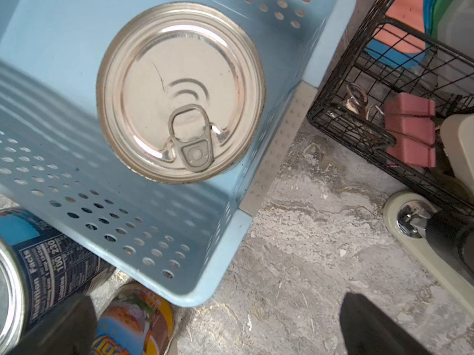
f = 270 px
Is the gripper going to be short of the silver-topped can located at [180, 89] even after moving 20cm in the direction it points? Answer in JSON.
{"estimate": false}
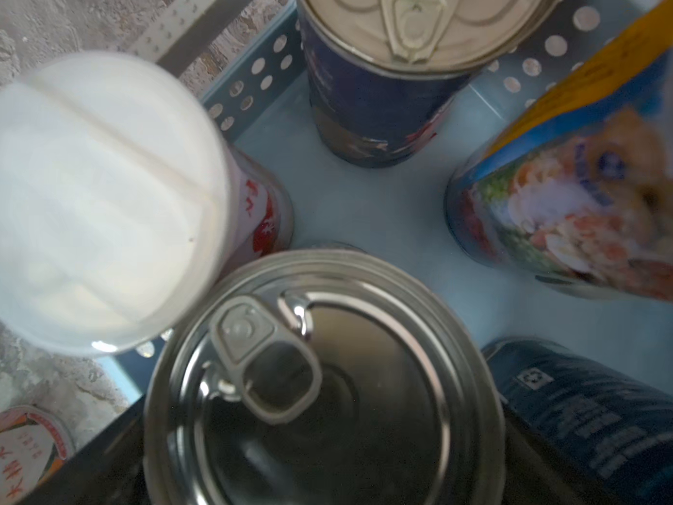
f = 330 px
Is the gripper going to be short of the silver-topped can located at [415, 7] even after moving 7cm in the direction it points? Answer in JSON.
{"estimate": false}
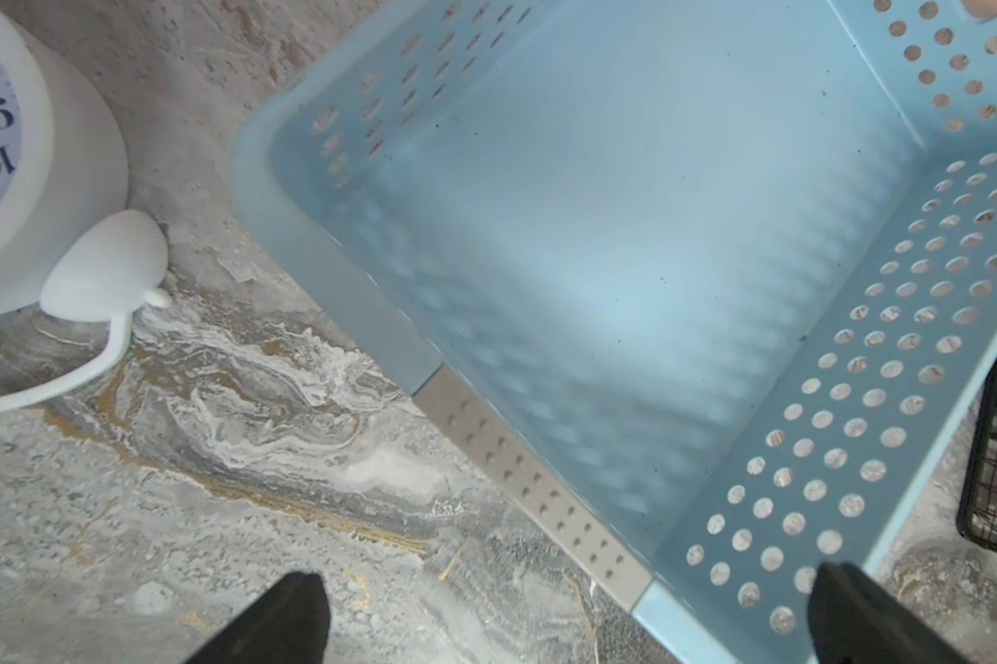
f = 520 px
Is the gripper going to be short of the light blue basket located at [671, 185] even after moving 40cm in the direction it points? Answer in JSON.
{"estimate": false}
